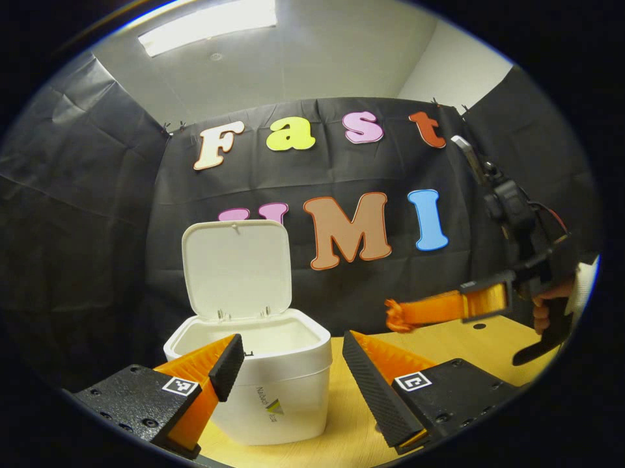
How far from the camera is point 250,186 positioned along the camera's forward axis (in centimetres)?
80.1

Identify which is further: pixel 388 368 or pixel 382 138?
pixel 382 138

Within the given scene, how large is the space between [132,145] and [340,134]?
95.7cm

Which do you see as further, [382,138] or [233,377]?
[382,138]

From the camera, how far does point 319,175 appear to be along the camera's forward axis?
0.792 metres

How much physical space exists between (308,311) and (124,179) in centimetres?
99.9

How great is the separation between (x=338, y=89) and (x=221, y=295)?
7.603 feet

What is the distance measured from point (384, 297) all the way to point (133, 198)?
117.1 centimetres

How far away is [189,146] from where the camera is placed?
84.1 centimetres

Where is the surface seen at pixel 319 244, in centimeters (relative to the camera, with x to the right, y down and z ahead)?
(2.8, 4.3, 76.2)

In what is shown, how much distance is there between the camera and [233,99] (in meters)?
1.599

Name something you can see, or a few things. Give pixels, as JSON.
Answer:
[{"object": "white desktop bin", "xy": [264, 383]}, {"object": "wooden table", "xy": [352, 422]}]

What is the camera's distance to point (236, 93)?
1516 millimetres

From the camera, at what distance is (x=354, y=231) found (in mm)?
762

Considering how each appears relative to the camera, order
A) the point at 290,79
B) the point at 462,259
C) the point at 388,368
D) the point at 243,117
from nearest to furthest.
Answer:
the point at 388,368 < the point at 462,259 < the point at 243,117 < the point at 290,79

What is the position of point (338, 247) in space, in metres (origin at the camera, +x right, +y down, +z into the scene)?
(0.097, 0.059, 0.762)

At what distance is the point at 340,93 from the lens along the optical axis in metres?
1.705

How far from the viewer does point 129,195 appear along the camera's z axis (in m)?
0.610
